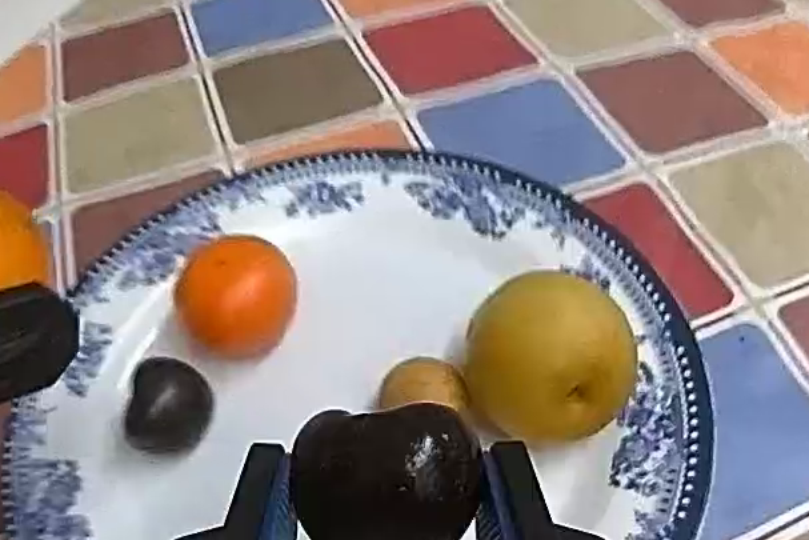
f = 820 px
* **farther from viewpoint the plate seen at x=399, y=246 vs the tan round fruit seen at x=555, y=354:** the plate
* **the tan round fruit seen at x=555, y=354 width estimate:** 4.7 cm
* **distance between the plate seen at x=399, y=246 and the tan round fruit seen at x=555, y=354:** 9.4 cm
